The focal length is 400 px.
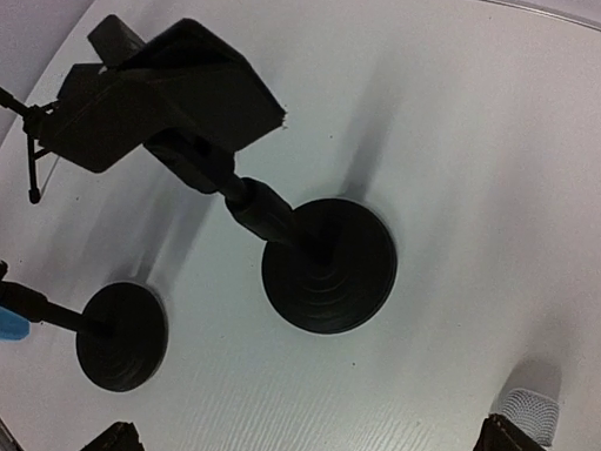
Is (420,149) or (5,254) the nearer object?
(420,149)

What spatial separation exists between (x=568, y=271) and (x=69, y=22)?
0.91 meters

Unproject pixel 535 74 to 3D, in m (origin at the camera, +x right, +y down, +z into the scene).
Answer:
(0.219, -0.145, 0.319)

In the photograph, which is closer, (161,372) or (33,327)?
(161,372)

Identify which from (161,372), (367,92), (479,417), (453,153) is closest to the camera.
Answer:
(479,417)

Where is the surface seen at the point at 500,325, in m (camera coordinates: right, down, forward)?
(0.147, 0.073, 0.266)

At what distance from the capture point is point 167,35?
88 millimetres

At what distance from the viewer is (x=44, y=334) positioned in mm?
420

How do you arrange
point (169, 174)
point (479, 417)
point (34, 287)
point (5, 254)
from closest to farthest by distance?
point (479, 417) → point (169, 174) → point (34, 287) → point (5, 254)

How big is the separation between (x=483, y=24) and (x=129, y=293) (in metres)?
0.45

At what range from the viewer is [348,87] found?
1.245ft

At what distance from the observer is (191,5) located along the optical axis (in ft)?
1.73

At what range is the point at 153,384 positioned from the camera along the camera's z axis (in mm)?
346

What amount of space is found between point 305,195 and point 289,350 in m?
0.13

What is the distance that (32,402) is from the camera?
1.297ft

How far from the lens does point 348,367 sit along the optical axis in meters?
0.29

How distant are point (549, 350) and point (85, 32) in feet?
2.75

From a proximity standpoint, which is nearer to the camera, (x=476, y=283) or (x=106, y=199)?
(x=476, y=283)

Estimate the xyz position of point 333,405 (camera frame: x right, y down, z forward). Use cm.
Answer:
(2.5, 13.8, 28.8)

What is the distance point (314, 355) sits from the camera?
306 millimetres

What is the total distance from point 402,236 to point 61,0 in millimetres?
790

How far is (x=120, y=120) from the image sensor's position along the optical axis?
110 mm

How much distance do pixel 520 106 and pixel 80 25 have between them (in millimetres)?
773
